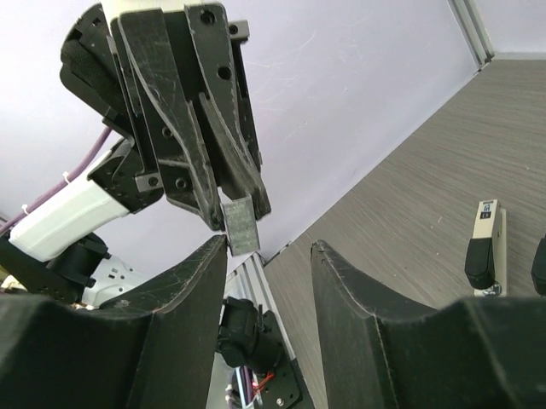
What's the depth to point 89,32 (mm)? 233 millimeters.
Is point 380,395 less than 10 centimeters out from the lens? Yes.
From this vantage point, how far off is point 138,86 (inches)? 7.1 inches.
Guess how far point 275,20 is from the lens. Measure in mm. 652 millimeters.
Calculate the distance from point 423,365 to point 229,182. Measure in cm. 11.6 centimeters.
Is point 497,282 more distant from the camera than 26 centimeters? Yes.
